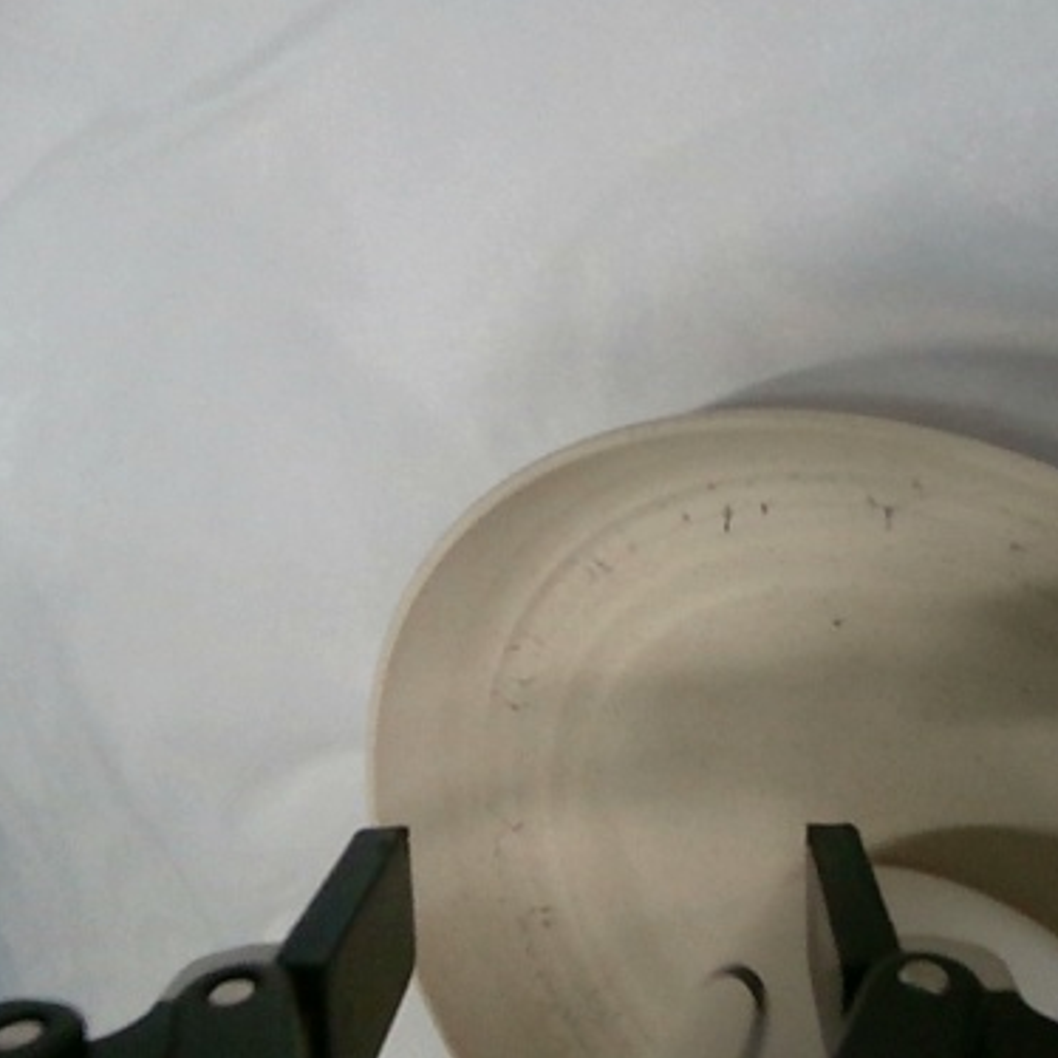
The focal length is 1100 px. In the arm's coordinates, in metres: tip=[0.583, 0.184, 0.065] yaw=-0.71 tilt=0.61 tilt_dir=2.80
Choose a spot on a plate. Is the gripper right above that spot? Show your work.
Plate: pixel (898, 615)
Going straight down, the gripper lands at: (795, 694)
Error right in the image ≈ 0.019 m
Error up in the image ≈ 0.022 m
Image right, in the arm's axes = (cos(yaw), sin(yaw)) = (cos(-0.71), sin(-0.71)) = (0.758, -0.652)
Image up, in the arm's axes = (-sin(yaw), cos(yaw)) = (0.652, 0.758)
Move = error right × image right + error up × image up = 0.019 × (0.758, -0.652) + 0.022 × (0.652, 0.758) = (0.029, 0.004) m
Goal = tip + move = (0.583, 0.184) + (0.029, 0.004) = (0.612, 0.188) m
Distance to move = √(0.029² + 0.004²) = 0.029 m
Lined up (within 0.02 m)? 0.029 ≥ 0.02, so no
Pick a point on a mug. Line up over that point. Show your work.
Mug: pixel (966, 915)
Going straight down, the gripper lands at: (795, 694)
Error right in the image ≈ 0.039 m
Error up in the image ≈ -0.031 m
Image right, in the arm's axes = (cos(yaw), sin(yaw)) = (cos(-0.71), sin(-0.71)) = (0.758, -0.652)
Image up, in the arm's axes = (-sin(yaw), cos(yaw)) = (0.652, 0.758)
Move = error right × image right + error up × image up = 0.039 × (0.758, -0.652) + (-0.031) × (0.652, 0.758) = (0.009, -0.049) m
Goal = tip + move = (0.583, 0.184) + (0.009, -0.049) = (0.592, 0.135) m
Distance to move = √(0.009² + (-0.049)²) = 0.050 m
Lined up already (within 0.02 m)? 0.050 ≥ 0.02, so no
